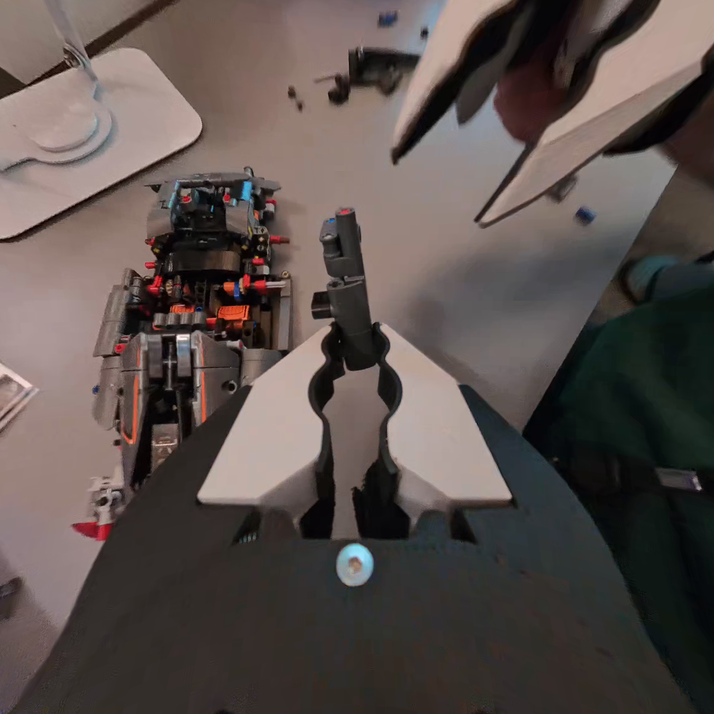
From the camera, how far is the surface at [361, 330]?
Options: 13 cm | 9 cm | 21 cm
13 cm

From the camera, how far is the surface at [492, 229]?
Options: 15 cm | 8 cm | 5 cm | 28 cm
28 cm

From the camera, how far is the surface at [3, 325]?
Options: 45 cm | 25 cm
25 cm

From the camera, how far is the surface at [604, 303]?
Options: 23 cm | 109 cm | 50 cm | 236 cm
109 cm

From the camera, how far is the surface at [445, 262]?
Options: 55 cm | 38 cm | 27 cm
27 cm

